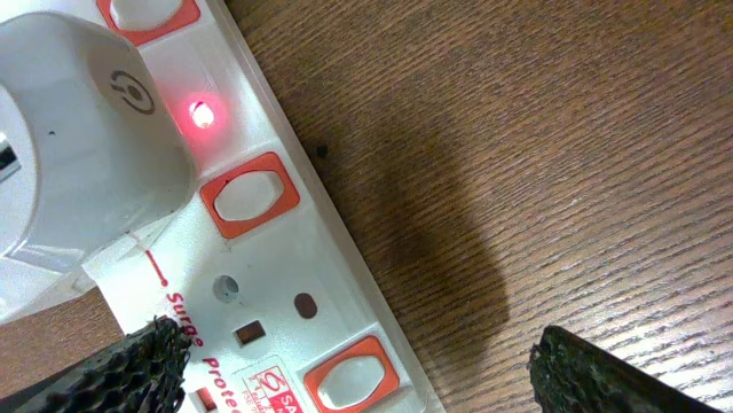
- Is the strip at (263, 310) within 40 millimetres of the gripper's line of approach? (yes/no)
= yes
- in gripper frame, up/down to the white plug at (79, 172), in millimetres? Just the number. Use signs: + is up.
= 49
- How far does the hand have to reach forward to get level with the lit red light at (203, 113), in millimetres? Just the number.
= 23
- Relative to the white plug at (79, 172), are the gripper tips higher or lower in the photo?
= lower
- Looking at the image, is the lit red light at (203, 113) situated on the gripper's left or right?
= left
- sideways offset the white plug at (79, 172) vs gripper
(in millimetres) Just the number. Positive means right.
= -50
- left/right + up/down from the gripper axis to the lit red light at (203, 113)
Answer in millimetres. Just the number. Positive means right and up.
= (-41, 53)
